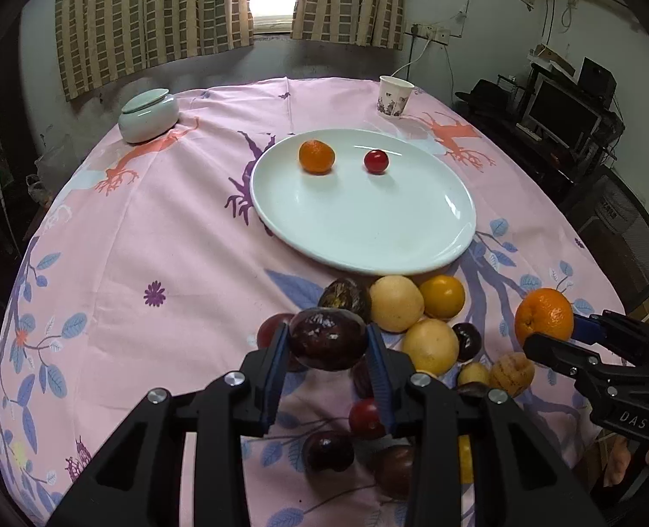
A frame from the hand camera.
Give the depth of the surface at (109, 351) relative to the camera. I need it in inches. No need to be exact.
The surface at (109, 351) sits about 7 inches away.
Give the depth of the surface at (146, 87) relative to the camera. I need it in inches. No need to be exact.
The surface at (146, 87) sits about 30 inches away.
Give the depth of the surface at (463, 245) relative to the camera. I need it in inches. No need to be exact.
The surface at (463, 245) sits about 9 inches away.
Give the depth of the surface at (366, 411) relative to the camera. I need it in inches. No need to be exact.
The surface at (366, 411) sits about 6 inches away.
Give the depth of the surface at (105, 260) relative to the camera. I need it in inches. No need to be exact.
The surface at (105, 260) sits about 9 inches away.
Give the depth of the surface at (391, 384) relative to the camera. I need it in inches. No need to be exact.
The surface at (391, 384) sits about 3 inches away.
